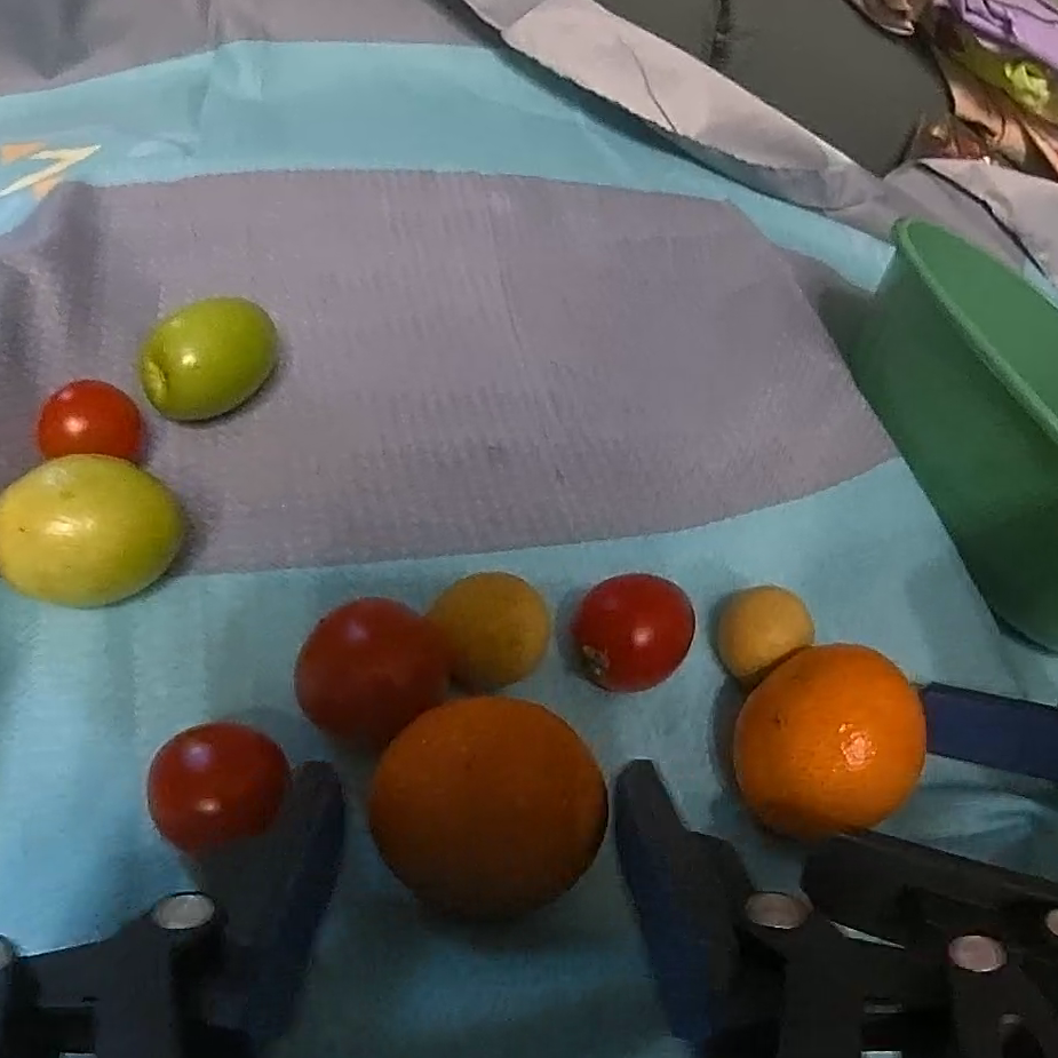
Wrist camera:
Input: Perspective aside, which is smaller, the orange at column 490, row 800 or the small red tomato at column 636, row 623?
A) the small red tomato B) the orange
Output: A
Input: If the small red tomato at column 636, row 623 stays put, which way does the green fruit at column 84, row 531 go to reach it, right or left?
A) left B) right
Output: B
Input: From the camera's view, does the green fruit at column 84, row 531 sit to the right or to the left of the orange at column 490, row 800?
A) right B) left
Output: B
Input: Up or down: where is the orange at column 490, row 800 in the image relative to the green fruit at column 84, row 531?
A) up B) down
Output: B
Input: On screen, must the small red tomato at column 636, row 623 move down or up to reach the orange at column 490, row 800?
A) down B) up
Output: A
